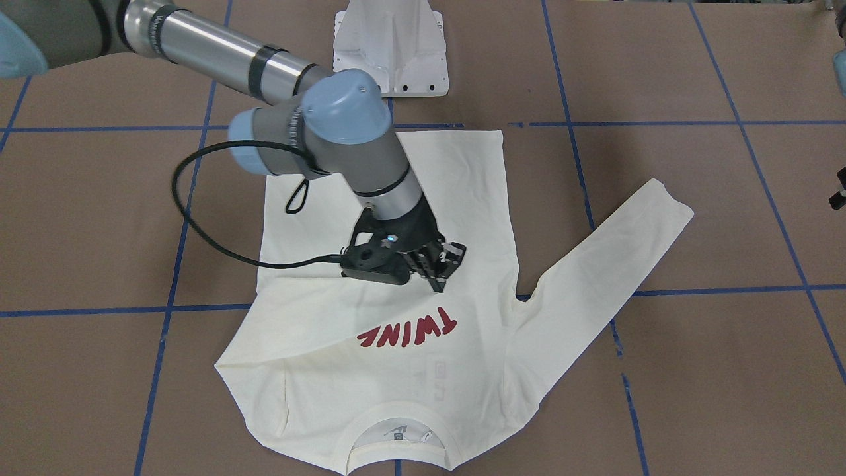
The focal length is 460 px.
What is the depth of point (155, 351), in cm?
78.0
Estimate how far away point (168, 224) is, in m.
0.879
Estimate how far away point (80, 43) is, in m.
0.598
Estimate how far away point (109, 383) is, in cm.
75.6
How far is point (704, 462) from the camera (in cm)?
74.9
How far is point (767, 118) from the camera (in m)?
1.065
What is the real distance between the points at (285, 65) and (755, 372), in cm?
92.5
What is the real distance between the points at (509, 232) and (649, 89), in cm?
52.8
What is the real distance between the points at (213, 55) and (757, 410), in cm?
102.2
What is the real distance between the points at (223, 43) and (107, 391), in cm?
58.9
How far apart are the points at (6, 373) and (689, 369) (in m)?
1.160
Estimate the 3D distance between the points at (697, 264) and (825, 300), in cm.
24.8
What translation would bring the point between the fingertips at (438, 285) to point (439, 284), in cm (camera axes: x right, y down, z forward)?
0.0, -0.3, -1.6
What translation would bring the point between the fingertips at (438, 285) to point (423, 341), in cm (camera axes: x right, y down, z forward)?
-2.2, 11.2, 13.0
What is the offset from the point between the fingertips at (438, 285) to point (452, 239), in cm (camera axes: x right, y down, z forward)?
3.3, -6.9, 20.9
